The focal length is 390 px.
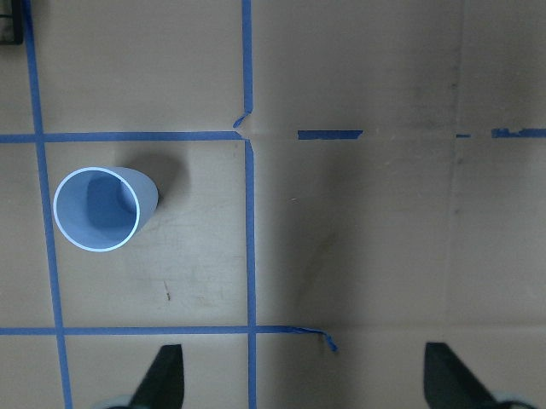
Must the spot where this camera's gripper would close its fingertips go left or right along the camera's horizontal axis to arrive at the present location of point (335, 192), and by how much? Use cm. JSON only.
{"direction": "right", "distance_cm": 5.7}

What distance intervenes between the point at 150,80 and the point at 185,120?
5.8cm

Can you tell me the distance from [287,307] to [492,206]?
0.900ft

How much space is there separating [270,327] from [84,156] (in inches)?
11.91

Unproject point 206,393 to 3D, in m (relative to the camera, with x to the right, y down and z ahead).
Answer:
(-0.090, 0.245, 0.509)

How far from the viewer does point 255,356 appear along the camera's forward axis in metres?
0.500

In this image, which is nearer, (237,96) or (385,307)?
(237,96)

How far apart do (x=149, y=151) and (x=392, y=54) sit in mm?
296

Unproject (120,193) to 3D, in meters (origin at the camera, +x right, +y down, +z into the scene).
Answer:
(-0.183, -0.012, 0.464)

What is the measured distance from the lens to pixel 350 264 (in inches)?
18.87

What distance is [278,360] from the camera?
501 millimetres

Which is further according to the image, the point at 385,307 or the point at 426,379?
the point at 385,307

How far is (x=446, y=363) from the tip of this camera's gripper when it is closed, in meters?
0.055

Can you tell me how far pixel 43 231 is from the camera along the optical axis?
0.472 meters

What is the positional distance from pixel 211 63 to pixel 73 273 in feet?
0.989

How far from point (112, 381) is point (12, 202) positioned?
0.836 ft

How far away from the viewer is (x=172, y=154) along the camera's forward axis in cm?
45.6

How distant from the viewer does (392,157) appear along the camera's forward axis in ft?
1.500

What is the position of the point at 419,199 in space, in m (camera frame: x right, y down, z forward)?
(0.168, -0.005, 0.466)

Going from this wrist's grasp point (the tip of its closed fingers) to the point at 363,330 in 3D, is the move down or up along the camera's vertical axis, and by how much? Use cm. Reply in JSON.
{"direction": "down", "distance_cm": 10.0}

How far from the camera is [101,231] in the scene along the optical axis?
0.410m

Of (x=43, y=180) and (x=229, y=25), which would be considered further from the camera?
(x=43, y=180)

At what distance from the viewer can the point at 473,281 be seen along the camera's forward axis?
1.586 feet

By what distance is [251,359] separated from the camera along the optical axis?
0.500m

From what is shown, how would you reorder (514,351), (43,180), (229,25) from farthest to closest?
(514,351)
(43,180)
(229,25)

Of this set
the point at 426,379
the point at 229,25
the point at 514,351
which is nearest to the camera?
the point at 426,379

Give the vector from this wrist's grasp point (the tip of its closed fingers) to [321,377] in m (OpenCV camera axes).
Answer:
(0.045, 0.165, 0.345)
